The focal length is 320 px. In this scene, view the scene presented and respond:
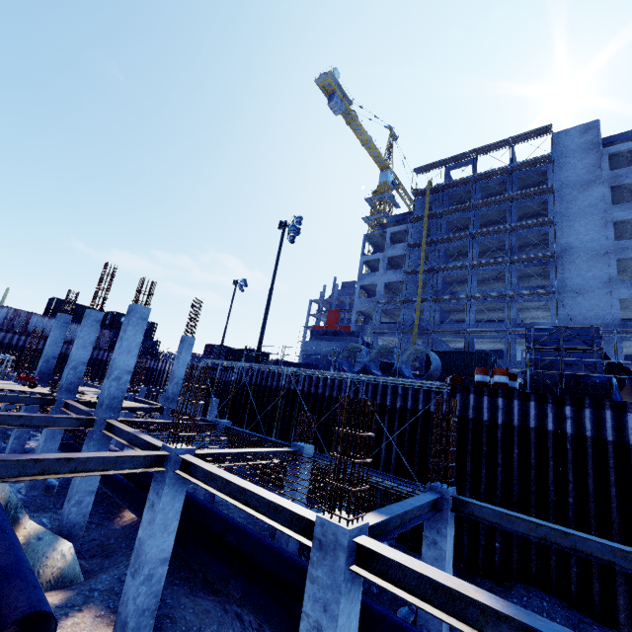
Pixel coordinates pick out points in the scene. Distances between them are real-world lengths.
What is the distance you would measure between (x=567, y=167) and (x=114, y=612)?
48.7 meters

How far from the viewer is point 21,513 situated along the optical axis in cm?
962

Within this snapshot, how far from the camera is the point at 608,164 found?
34.8 m

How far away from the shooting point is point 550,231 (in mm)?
34031

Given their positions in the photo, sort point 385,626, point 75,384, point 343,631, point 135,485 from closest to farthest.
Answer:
point 343,631 → point 385,626 → point 135,485 → point 75,384

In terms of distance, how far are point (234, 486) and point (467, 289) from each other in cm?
3546

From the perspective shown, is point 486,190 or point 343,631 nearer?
point 343,631

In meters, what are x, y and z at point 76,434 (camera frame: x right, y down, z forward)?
(-12.29, 6.06, 16.22)

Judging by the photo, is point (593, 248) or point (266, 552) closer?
point (266, 552)

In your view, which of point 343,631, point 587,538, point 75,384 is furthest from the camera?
point 75,384

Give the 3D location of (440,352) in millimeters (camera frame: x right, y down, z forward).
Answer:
(12774, 3686, 32312)

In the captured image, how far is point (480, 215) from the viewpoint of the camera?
4056 cm

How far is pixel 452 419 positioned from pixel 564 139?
43.1 m

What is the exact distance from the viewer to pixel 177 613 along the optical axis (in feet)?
26.0

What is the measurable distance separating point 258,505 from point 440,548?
17.2 feet

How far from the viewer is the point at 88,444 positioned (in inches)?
419

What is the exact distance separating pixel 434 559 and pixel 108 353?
40052 millimetres

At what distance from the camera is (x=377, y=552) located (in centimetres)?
434

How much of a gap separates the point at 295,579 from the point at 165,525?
3289mm

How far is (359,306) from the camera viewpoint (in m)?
46.2

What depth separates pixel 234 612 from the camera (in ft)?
27.9

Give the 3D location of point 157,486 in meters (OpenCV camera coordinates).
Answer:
(-3.82, 4.11, 7.62)
